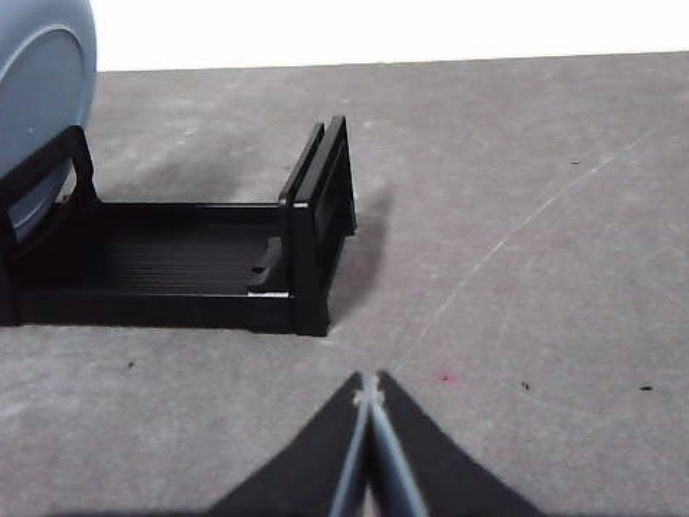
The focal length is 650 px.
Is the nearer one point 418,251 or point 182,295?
point 182,295

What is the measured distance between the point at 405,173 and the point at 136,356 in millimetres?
253

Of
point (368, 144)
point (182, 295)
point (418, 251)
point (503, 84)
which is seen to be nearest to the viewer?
point (182, 295)

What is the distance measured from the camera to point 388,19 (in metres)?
0.745

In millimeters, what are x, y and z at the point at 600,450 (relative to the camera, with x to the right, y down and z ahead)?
(106, 79, 265)

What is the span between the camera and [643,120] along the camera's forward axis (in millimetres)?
552

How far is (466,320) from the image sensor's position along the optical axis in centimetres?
34.4

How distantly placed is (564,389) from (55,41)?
31.5cm

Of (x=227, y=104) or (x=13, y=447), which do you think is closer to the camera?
(x=13, y=447)

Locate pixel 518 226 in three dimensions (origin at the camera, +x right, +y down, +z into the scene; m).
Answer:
(0.114, -0.021, 0.421)

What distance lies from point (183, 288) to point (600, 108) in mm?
413

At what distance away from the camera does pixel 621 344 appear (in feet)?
1.039

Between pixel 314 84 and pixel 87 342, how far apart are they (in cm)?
43.8

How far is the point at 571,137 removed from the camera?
53.4cm

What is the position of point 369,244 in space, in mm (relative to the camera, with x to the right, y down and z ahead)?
(16, -9, 420)

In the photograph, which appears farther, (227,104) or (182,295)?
(227,104)

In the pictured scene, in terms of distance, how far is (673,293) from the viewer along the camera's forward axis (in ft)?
1.141

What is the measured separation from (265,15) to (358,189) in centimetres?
37.1

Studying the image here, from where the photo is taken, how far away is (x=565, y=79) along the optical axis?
0.658 meters

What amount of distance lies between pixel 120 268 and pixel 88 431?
130 millimetres

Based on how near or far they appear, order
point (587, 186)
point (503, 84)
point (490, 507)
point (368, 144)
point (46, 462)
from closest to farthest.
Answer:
1. point (490, 507)
2. point (46, 462)
3. point (587, 186)
4. point (368, 144)
5. point (503, 84)

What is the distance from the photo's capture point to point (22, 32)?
1.058ft

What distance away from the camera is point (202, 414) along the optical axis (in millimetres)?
302
